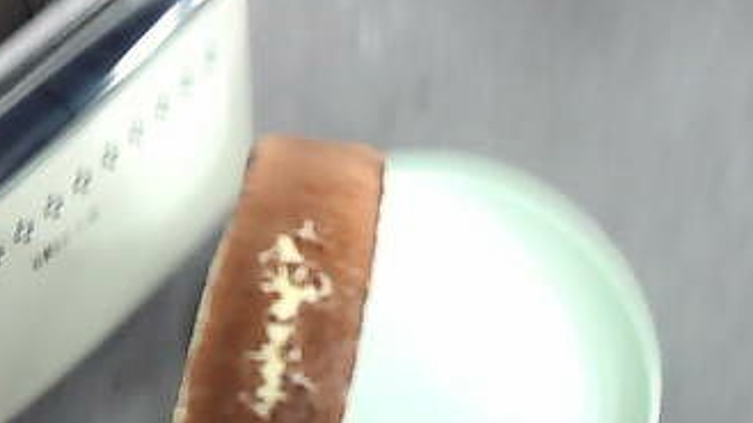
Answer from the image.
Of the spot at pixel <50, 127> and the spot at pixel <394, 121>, the spot at pixel <50, 127> is higher.
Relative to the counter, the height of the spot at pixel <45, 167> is 0.180 m.
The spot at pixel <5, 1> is 0.168 m above the counter.
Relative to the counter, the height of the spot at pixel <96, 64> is 0.184 m.
